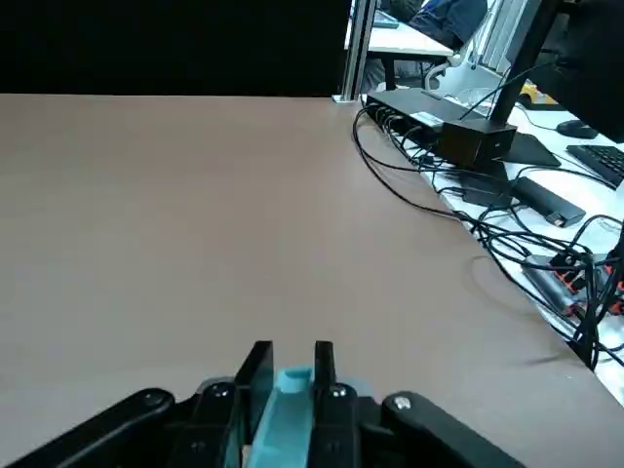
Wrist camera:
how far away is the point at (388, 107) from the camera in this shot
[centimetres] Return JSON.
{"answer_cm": 93.0}
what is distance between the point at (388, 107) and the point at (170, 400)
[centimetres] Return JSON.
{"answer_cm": 93.1}
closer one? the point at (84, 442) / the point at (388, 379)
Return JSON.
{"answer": "point at (84, 442)"}
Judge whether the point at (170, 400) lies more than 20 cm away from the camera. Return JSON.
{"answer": false}
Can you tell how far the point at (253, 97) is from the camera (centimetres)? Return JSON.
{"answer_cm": 100.2}
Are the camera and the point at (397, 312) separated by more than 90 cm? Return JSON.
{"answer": false}
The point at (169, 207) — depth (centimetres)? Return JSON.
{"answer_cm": 59.7}
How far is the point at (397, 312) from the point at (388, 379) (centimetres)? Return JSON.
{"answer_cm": 9.9}
